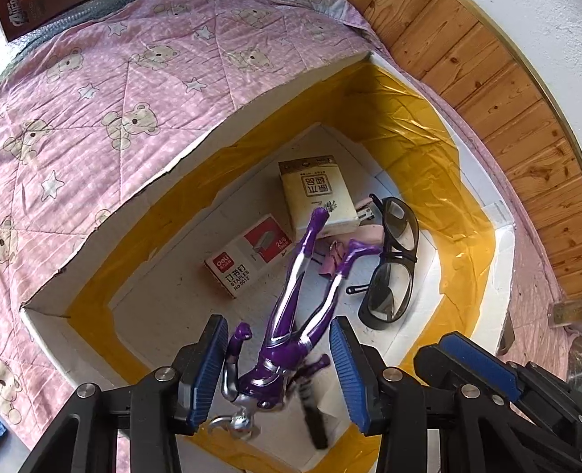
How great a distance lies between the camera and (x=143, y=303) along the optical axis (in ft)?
0.61

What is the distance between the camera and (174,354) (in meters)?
0.18

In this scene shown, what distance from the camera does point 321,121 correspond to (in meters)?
0.29

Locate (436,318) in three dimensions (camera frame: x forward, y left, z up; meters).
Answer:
(0.232, -0.143, -0.077)

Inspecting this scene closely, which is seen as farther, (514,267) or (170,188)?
(514,267)

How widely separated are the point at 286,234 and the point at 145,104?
0.669 ft

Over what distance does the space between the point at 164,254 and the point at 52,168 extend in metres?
0.15

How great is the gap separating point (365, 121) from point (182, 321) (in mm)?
256

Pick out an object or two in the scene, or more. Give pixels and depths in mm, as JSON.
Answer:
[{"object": "staples", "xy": [249, 257], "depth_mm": 213}, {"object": "quilt", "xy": [55, 150], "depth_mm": 187}, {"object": "box", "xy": [189, 158], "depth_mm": 118}]

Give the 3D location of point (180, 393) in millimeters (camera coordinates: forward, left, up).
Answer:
(67, 33, -47)

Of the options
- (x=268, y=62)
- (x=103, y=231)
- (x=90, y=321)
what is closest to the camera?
(x=103, y=231)

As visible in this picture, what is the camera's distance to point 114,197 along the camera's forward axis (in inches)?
7.90

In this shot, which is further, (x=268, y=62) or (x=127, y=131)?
(x=268, y=62)

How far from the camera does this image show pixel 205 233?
0.22 meters

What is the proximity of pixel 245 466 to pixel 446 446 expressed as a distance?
11.3 centimetres

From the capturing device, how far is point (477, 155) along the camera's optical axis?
464 millimetres

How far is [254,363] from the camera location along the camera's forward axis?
0.20 meters

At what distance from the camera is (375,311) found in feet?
0.82
